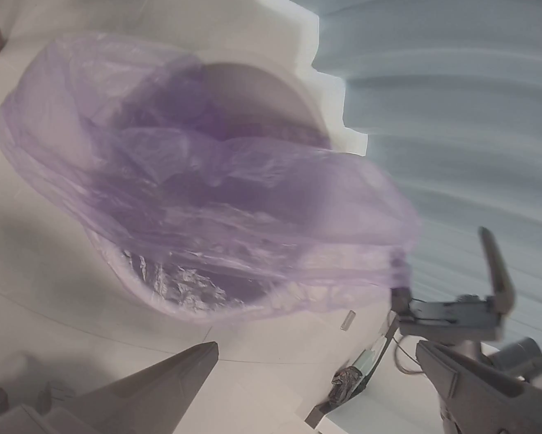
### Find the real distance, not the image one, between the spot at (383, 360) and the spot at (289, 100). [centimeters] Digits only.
246.2

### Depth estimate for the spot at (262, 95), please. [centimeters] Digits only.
41.8

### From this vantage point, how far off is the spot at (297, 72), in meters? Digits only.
0.448

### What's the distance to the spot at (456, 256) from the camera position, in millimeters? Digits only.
685

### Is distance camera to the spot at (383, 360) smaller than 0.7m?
No.

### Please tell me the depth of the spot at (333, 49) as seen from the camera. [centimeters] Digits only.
38.4

